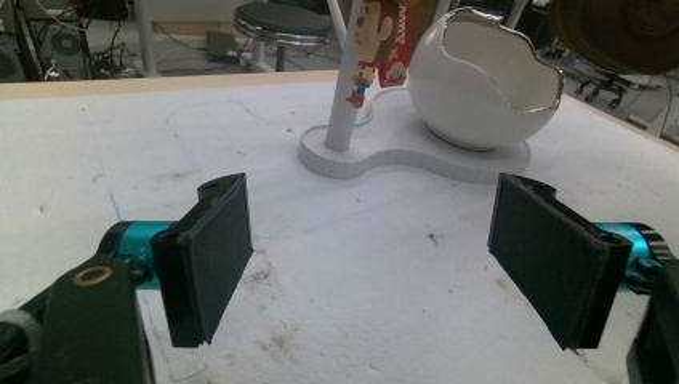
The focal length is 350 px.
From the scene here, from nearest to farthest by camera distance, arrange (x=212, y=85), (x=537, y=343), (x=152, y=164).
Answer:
(x=537, y=343) → (x=152, y=164) → (x=212, y=85)

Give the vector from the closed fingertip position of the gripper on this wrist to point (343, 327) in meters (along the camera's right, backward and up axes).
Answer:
(-0.008, -0.058, -0.059)

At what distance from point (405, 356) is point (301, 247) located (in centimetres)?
8.2

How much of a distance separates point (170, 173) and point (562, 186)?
1.140ft

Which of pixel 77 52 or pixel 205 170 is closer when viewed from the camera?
pixel 205 170

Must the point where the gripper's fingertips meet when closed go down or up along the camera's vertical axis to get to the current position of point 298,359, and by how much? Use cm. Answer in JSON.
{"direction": "down", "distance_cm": 6.7}

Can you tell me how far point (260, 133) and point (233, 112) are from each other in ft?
0.134

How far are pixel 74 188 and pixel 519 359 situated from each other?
268 millimetres

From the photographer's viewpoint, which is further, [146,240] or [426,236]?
[426,236]

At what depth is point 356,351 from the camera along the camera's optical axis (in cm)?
16.3

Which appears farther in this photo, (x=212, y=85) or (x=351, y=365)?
(x=212, y=85)

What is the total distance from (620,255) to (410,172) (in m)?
0.235

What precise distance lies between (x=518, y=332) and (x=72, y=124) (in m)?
0.328

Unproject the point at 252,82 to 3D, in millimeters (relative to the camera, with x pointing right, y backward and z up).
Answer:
(-96, -380, 120)

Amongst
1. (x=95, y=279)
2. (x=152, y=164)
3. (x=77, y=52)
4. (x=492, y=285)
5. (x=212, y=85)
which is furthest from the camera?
(x=77, y=52)

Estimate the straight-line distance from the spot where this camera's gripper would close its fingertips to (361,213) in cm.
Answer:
12.9

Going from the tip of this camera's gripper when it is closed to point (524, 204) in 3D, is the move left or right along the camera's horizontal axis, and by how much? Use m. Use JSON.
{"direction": "right", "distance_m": 0.038}

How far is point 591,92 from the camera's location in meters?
3.134

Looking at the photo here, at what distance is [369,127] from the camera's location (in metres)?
0.322

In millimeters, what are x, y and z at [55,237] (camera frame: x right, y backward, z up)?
(-146, -177, -23)

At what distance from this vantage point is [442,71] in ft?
0.908

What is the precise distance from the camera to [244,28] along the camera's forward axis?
1.020m

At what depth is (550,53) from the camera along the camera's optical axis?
3662 mm

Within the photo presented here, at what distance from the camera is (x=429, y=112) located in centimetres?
30.6

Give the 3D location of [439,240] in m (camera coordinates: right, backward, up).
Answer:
(0.068, -0.237, -0.033)

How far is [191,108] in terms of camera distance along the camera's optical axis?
0.306 metres

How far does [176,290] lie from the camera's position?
0.226 feet
